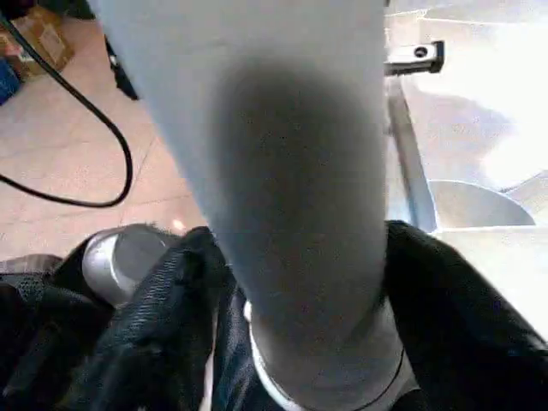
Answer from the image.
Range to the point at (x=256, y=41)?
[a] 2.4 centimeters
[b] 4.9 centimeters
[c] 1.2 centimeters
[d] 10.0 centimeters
[b]
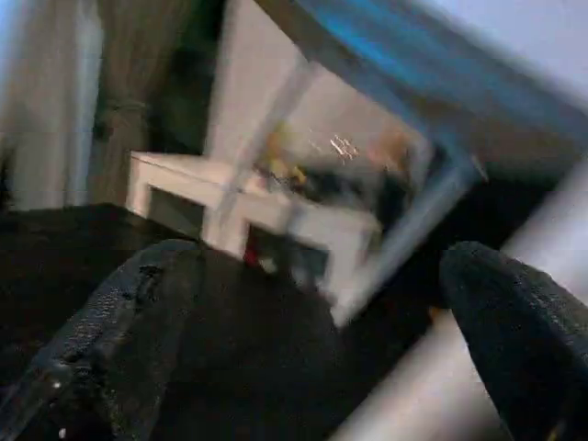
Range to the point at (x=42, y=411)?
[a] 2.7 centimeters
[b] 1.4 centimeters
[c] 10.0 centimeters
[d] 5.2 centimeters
[d]
